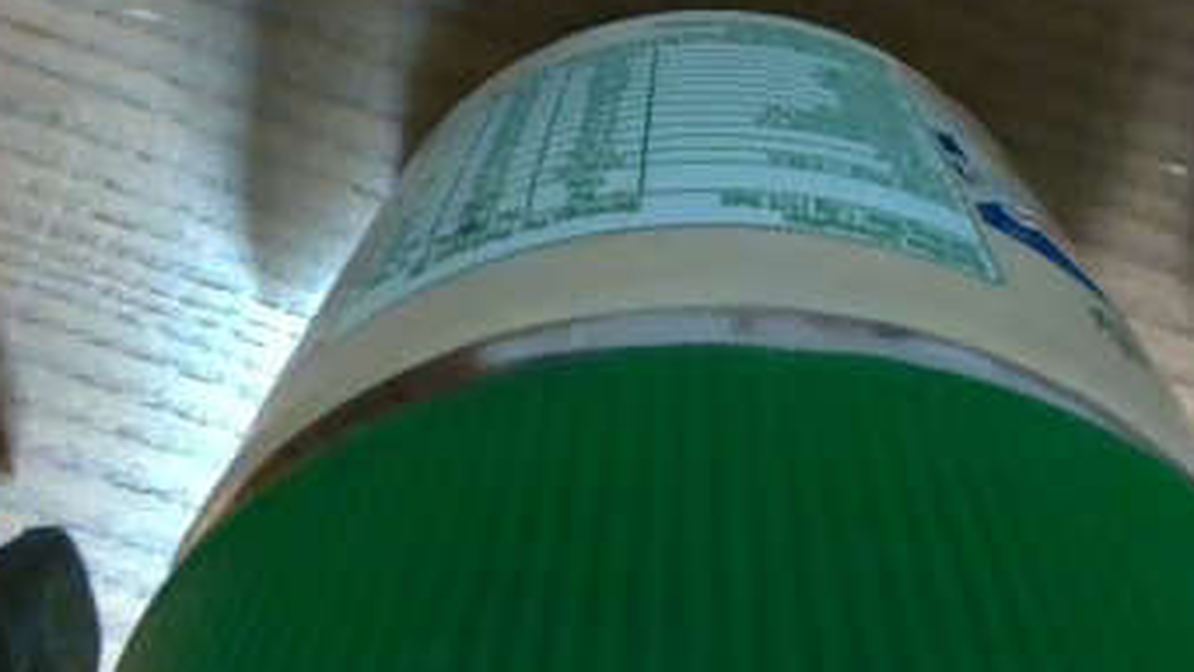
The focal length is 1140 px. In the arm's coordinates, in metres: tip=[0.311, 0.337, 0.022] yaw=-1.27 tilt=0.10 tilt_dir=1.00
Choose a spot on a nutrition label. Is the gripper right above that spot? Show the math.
Nutrition label: at (733, 120)
Spot straight below the gripper: (635, 410)
Error right in the picture: about 0.008 m
Error up in the picture: about 0.042 m
Picture right, in the arm's axes = (cos(yaw), sin(yaw)) = (cos(-1.27), sin(-1.27)) = (0.296, -0.955)
Picture up, in the arm's axes = (-sin(yaw), cos(yaw)) = (0.955, 0.296)
Move = error right * picture right + error up * picture up = 0.008 * (0.296, -0.955) + 0.042 * (0.955, 0.296) = (0.042, 0.005) m
Goal = tip + move = (0.311, 0.337) + (0.042, 0.005) = (0.353, 0.342) m
Length of the move = sqrt(0.042^2 + 0.005^2) = 0.042 m
Lined up (within 0.02 m)? 0.042 >= 0.02, so no
